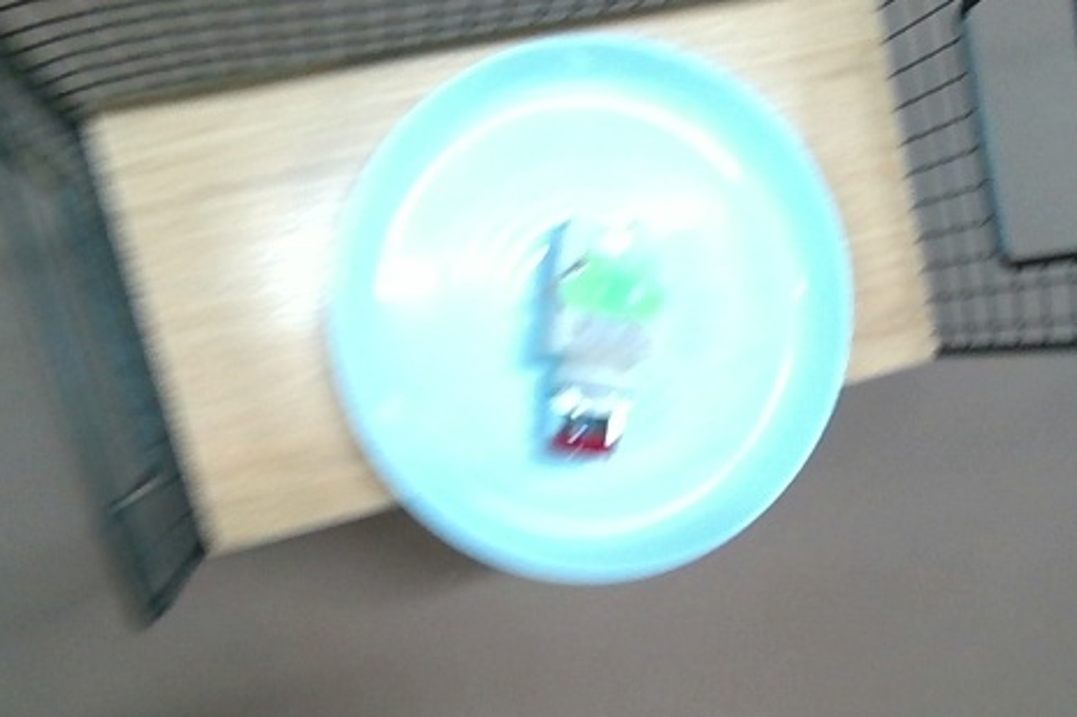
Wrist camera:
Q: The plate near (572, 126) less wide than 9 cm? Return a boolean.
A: False
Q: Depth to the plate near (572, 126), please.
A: 0.312 m.
